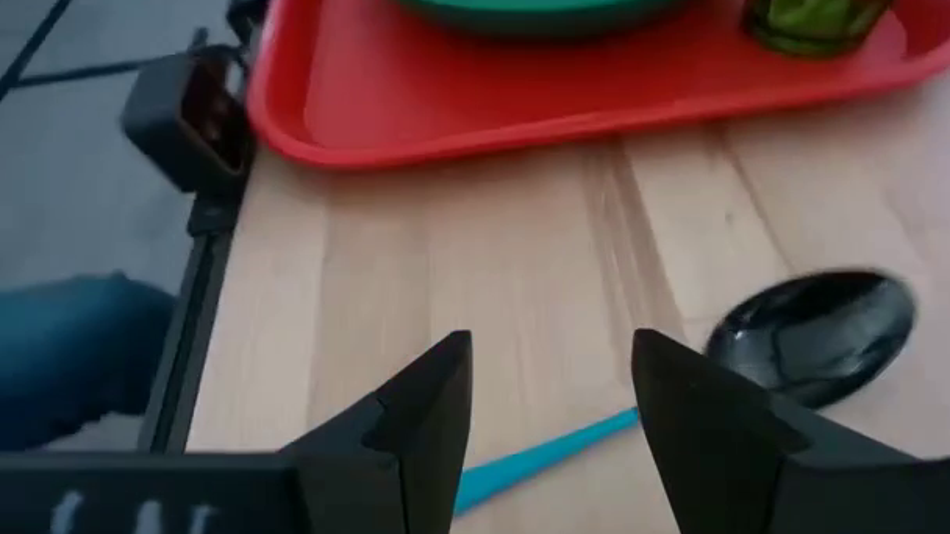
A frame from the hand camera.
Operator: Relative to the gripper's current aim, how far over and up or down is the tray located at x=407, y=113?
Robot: Left by 2.4 inches, then up by 1.4 inches
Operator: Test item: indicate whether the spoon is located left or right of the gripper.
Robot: Right
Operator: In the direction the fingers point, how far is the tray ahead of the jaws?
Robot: 7.0 inches
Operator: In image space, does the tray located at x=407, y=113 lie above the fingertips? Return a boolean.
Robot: True
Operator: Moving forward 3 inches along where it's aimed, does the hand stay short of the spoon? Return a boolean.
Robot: False
